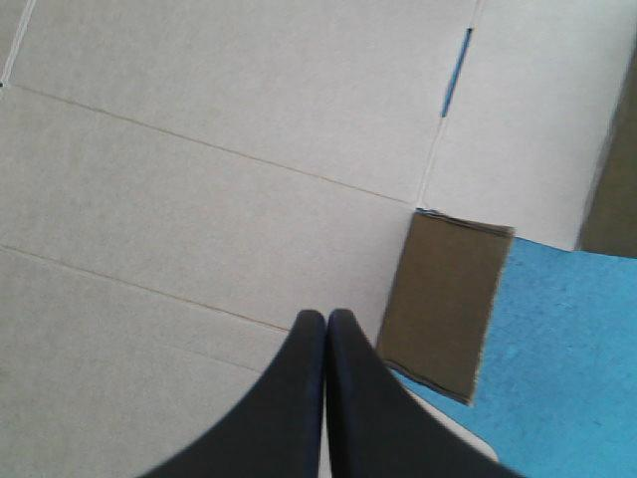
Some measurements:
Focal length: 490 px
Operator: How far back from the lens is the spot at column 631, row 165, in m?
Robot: 0.301
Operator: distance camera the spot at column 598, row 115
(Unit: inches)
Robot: 12.7
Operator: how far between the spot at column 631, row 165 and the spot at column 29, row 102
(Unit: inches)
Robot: 15.2
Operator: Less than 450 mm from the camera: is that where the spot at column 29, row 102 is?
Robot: yes
